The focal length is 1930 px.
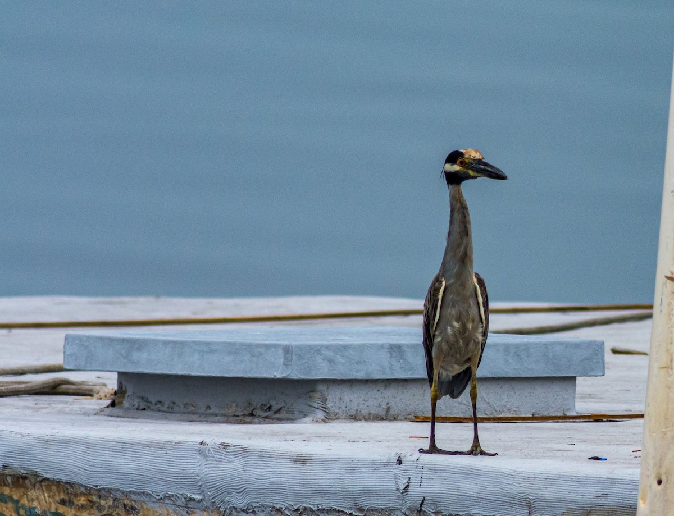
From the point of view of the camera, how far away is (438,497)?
280 inches

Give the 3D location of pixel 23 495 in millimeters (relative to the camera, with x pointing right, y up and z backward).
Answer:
(-1449, -1097, -8930)

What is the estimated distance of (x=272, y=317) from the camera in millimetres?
24797

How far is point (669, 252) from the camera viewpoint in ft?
18.3

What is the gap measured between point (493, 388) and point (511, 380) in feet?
0.46

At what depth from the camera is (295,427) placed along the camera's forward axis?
32.1ft

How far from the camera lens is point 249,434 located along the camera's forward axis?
9.18 metres

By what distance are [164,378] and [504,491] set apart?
4.63 meters

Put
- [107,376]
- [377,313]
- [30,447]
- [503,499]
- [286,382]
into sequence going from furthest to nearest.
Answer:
[377,313]
[107,376]
[286,382]
[30,447]
[503,499]

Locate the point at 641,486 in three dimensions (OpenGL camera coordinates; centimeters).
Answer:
(89, -67, -565)

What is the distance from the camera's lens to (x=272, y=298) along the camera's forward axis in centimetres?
3187

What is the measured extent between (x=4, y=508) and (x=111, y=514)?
86 centimetres

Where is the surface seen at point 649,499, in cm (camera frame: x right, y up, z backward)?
(91, -70, -561)

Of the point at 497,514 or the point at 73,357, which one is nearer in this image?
the point at 497,514

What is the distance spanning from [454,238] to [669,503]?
8.44 ft

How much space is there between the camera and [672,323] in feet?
18.2

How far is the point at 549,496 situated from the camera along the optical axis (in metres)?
6.71

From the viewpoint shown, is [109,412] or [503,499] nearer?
[503,499]

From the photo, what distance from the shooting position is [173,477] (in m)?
8.10

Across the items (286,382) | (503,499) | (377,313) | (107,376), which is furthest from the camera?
(377,313)

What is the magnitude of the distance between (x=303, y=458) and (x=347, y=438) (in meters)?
1.25

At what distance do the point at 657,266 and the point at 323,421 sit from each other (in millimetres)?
4795

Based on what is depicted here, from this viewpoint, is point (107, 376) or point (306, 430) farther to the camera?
point (107, 376)
